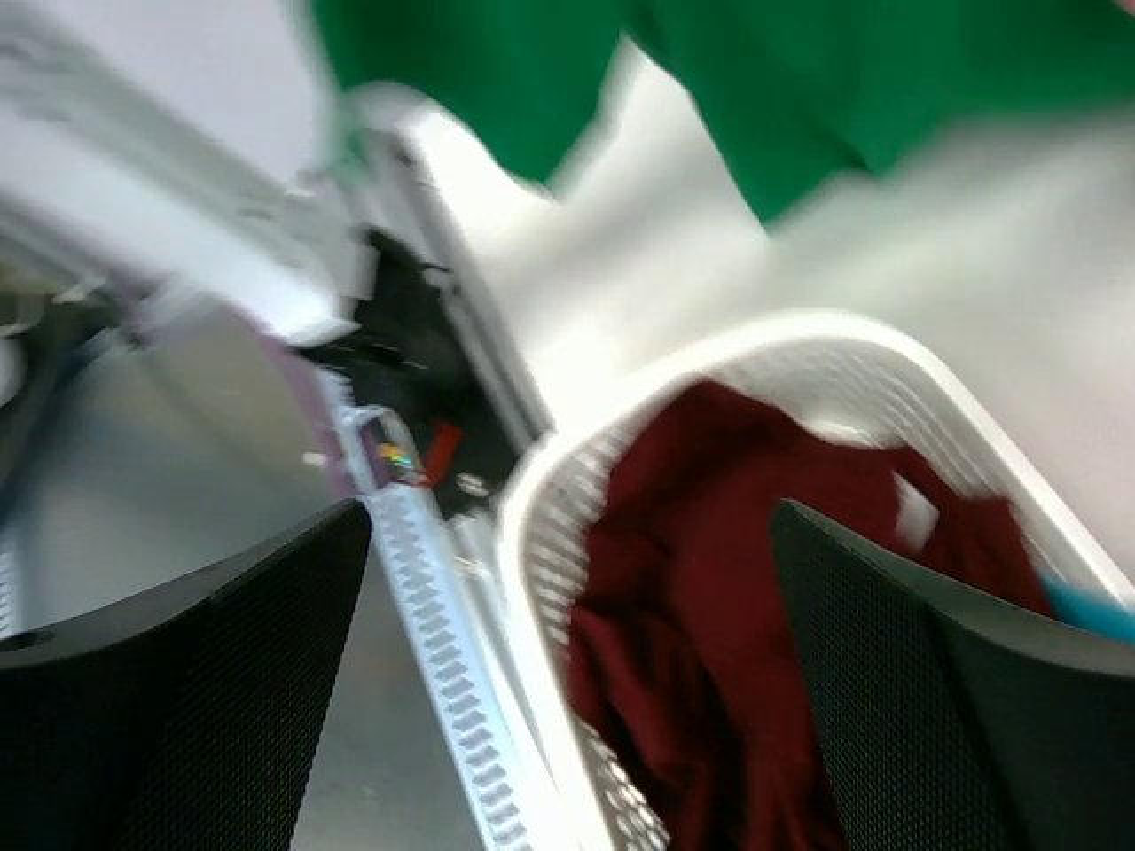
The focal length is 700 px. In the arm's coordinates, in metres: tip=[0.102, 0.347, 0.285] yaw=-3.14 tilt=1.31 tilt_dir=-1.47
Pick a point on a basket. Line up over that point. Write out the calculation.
Basket: pixel (845, 373)
Going straight down, the gripper lands at: (718, 622)
Offset right in the picture: about 0.072 m
Offset up in the picture: about 0.129 m
Picture right, in the arm's axes = (cos(yaw), sin(yaw)) = (cos(-3.14), sin(-3.14)) = (-1.000, -0.002)
Picture up, in the arm's axes = (-sin(yaw), cos(yaw)) = (0.002, -1.000)
Move = offset right * picture right + offset up * picture up = 0.072 * (-1.000, -0.002) + 0.129 * (0.002, -1.000) = (-0.072, -0.129) m
Target = tip + move = (0.102, 0.347) + (-0.072, -0.129) = (0.030, 0.218) m
Distance to move = sqrt((-0.072)^2 + (-0.129)^2) = 0.148 m
Lined up to begin with (within 0.02 m)? 0.148 >= 0.02, so no
